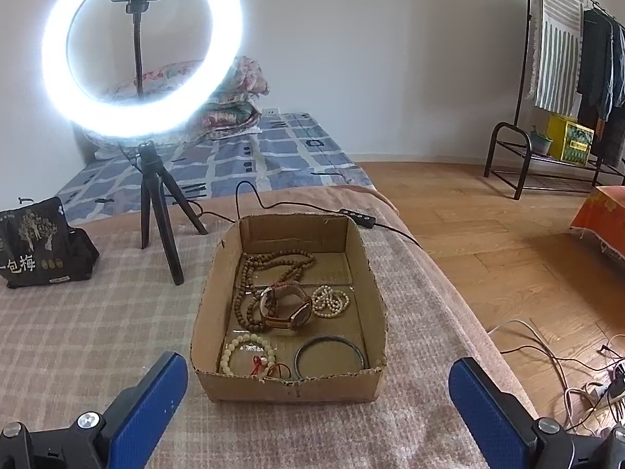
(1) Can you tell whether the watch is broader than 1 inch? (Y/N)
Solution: Y
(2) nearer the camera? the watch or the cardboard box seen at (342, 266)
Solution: the watch
